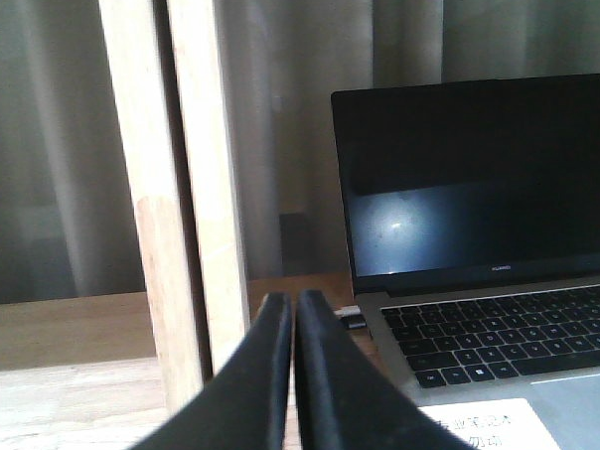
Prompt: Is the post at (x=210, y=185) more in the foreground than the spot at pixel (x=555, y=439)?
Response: Yes

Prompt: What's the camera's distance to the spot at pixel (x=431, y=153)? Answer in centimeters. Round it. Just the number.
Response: 48

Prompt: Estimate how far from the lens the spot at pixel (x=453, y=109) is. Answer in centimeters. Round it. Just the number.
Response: 49

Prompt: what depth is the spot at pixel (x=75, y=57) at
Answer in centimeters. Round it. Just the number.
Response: 51

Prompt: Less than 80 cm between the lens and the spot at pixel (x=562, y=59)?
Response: Yes

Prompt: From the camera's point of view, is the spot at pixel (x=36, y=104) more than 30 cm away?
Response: Yes

